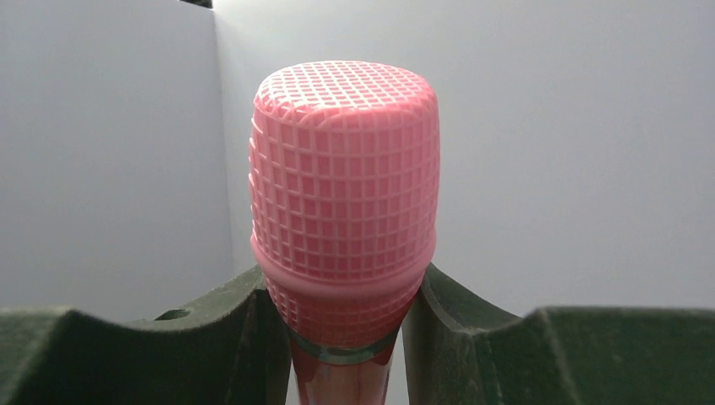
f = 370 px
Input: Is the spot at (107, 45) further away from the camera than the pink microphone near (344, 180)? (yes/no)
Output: yes
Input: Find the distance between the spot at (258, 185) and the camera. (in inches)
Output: 2.8
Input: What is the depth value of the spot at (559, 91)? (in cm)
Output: 40.2
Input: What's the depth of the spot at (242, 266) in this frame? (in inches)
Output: 28.8
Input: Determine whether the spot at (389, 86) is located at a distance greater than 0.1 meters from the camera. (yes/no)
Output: no
